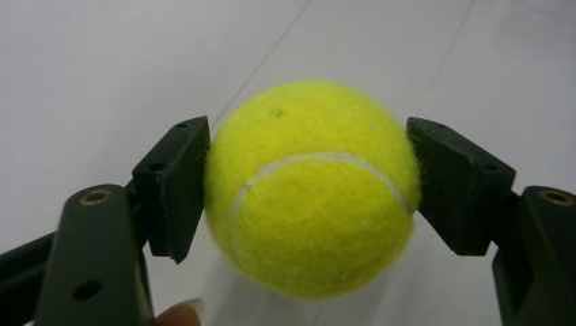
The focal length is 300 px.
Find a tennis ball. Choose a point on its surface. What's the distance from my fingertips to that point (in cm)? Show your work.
Where the fingertips would meet: pixel (300, 150), depth: about 10.8 cm
Tennis ball: pixel (313, 178), depth: about 7.1 cm
Ahead = object depth - fingertip depth = 7.1 - 10.8 = -3.7 cm
Right of the fingertips: about 0.1 cm
Down from the fingertips: about 0.8 cm
Total distance = sqrt(ahead^2 + right^2 + down^2) = sqrt((-3.7)^2 + 0.1^2 + 0.8^2) = 3.8 cm
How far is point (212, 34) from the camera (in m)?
0.179
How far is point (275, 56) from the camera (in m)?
0.174
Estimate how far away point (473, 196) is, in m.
0.074
